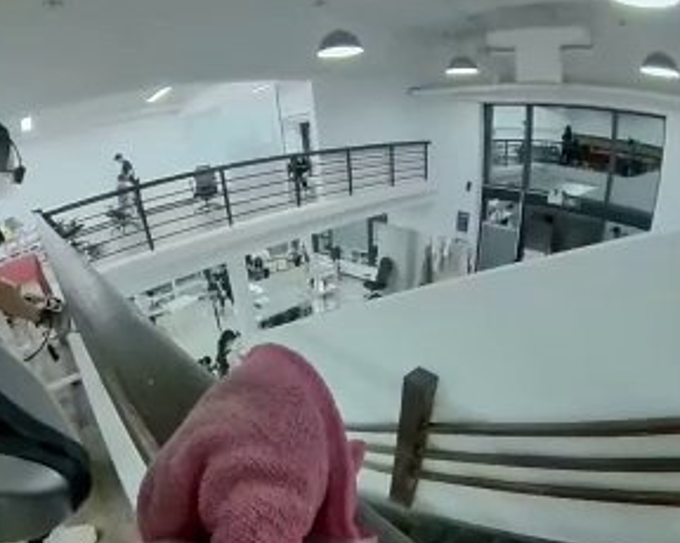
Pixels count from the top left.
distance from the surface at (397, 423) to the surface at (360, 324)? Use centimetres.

74.3 cm

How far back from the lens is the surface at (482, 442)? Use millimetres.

1855 mm

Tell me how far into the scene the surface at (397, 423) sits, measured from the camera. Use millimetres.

2362 mm

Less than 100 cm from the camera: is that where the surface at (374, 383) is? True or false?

false

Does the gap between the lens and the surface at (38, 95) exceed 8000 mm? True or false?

false

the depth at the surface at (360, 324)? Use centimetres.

246.2 cm

